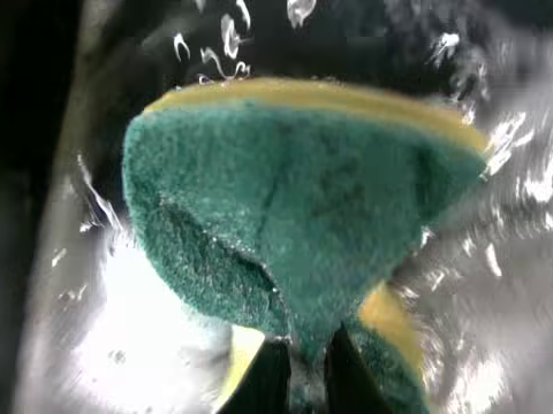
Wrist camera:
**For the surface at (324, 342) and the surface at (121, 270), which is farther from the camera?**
The surface at (121, 270)

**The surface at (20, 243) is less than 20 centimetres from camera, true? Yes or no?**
Yes

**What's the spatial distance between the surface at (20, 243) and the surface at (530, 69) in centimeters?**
14 centimetres

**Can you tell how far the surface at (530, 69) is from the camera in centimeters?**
8 centimetres

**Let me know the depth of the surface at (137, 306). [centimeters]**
11 centimetres

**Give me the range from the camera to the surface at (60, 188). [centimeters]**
10 centimetres

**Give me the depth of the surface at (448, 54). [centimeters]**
8 centimetres

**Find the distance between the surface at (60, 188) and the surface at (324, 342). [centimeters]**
8 centimetres

